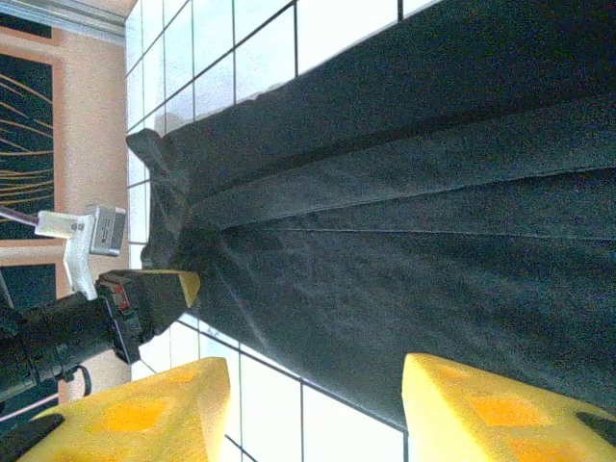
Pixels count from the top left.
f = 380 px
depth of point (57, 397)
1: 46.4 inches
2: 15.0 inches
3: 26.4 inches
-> 3
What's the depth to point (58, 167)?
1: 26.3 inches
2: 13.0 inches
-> 1
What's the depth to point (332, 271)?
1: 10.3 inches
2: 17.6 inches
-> 1
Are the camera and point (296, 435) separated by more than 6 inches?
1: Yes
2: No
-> 1
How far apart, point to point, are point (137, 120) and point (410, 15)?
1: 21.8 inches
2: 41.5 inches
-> 1
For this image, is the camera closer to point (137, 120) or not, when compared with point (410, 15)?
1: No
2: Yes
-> 1
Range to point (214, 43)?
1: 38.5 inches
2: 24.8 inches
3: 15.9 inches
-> 3
